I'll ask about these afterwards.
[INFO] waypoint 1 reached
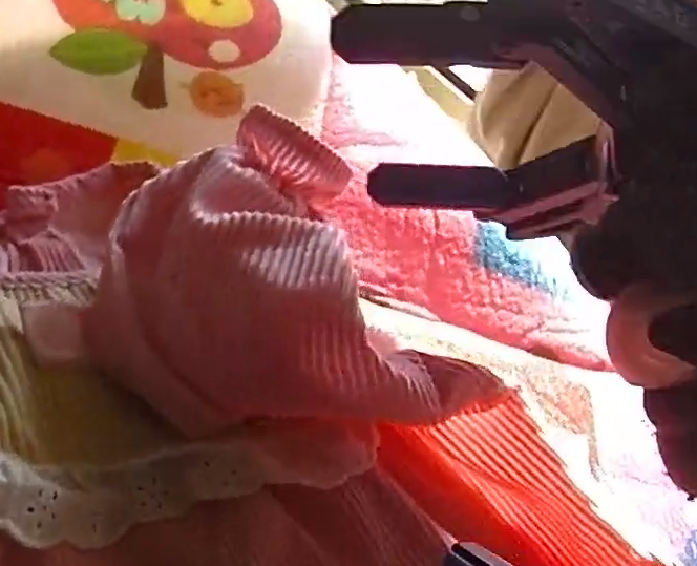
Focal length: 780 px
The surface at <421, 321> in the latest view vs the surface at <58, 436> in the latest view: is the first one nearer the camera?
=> no
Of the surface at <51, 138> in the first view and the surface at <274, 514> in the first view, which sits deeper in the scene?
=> the surface at <51, 138> in the first view
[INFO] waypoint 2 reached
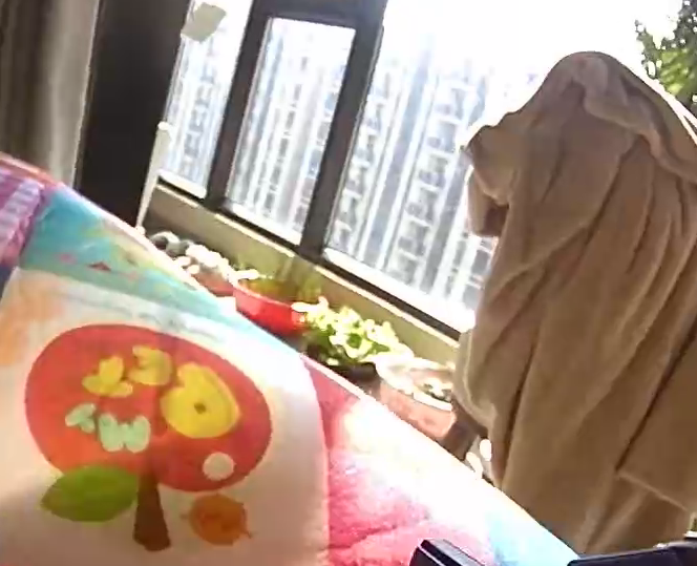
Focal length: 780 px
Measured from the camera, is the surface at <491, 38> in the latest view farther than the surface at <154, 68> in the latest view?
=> yes
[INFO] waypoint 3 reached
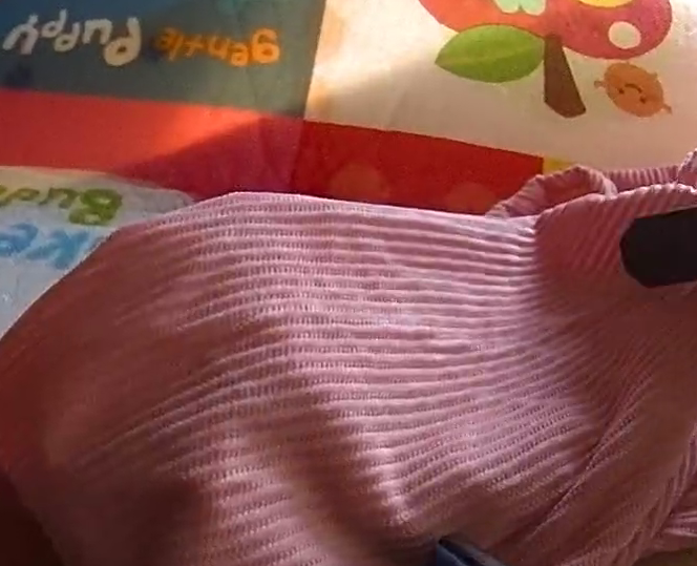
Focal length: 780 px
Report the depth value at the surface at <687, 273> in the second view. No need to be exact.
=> 0.88 m
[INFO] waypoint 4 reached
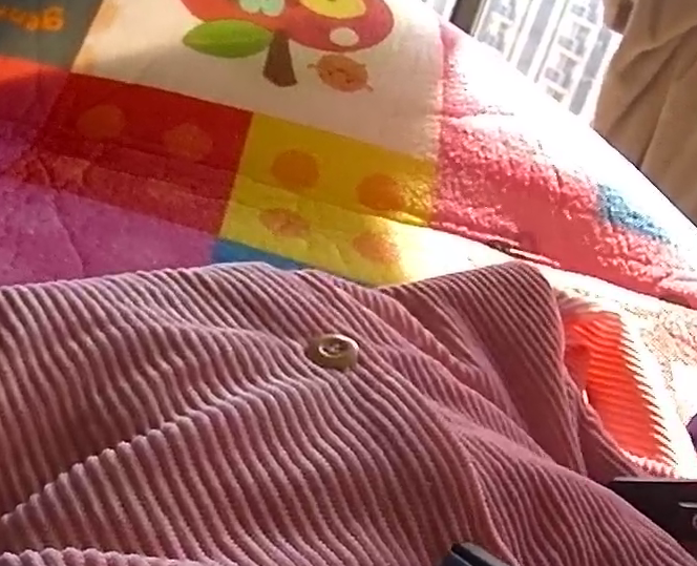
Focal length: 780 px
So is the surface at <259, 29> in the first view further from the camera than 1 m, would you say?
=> no
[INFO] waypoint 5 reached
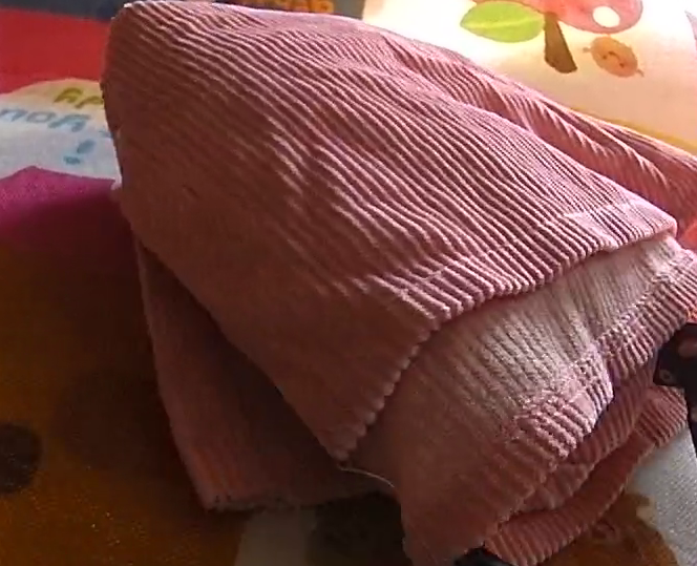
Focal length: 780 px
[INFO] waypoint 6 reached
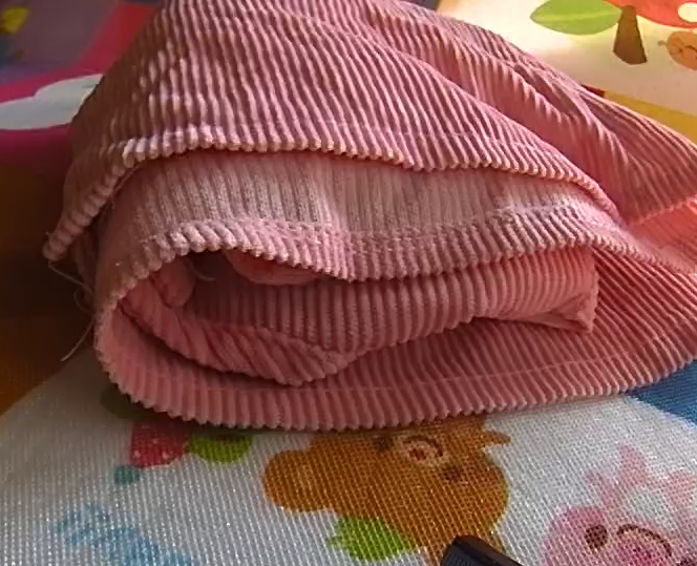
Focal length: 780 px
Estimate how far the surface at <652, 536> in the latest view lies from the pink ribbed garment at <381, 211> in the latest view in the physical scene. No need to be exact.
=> 0.11 m
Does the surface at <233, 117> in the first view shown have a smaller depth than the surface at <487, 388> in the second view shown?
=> yes
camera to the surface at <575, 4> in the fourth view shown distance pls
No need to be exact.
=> 2.57 m
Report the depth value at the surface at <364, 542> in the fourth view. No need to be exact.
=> 0.15 m
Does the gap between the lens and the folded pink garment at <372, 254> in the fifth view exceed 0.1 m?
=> yes
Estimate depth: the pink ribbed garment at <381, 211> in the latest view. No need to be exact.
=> 0.20 m
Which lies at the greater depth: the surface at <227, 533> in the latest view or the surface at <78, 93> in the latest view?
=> the surface at <78, 93> in the latest view
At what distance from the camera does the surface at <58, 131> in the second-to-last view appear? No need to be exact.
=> 0.30 m
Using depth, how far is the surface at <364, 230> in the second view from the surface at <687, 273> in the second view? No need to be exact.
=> 1.69 m
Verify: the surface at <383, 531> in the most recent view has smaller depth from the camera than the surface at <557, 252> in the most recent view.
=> yes
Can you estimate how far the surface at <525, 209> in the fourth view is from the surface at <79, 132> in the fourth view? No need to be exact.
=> 0.23 m
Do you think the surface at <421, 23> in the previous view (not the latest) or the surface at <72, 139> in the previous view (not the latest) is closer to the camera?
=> the surface at <72, 139> in the previous view (not the latest)
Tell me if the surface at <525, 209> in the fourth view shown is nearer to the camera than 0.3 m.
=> no
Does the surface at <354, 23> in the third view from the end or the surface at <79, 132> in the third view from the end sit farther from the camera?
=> the surface at <354, 23> in the third view from the end
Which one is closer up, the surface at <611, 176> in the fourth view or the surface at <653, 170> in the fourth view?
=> the surface at <611, 176> in the fourth view
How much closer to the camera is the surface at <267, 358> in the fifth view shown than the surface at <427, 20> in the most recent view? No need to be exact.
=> 0.12 m
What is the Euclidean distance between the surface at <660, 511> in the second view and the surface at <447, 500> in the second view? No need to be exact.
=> 0.64 m
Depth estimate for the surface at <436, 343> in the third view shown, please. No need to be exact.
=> 0.15 m
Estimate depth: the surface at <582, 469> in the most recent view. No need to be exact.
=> 0.19 m
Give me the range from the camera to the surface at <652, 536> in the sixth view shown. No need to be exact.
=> 0.18 m
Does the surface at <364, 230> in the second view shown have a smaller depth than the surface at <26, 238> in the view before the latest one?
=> no
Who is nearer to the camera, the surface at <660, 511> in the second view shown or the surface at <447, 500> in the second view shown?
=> the surface at <447, 500> in the second view shown
